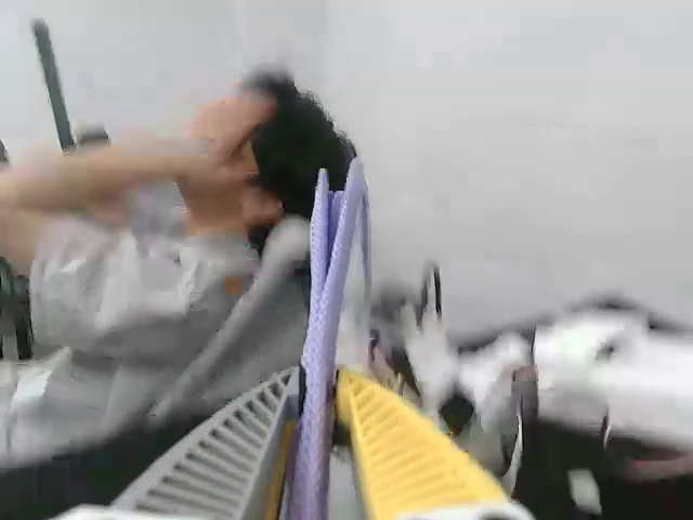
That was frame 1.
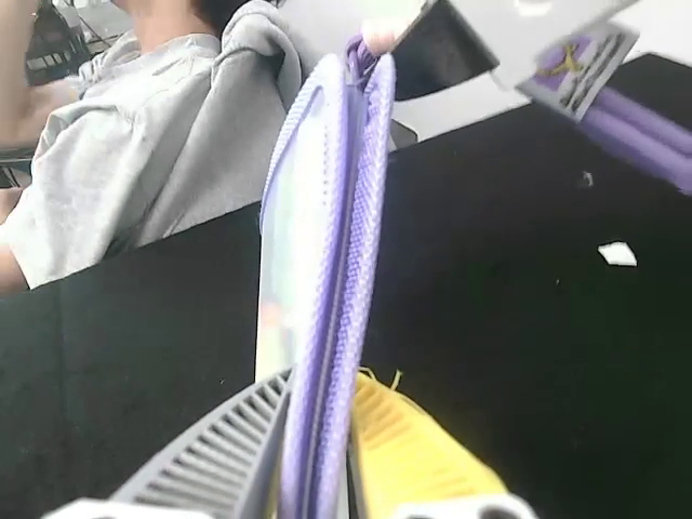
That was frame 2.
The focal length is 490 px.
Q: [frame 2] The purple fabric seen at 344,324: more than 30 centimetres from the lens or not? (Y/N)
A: N
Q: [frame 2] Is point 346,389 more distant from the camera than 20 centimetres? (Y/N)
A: N
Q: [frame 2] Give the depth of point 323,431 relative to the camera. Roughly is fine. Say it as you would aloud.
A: eleven centimetres
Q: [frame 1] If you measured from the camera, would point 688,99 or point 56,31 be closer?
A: point 688,99
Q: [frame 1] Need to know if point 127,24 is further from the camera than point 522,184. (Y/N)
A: Y
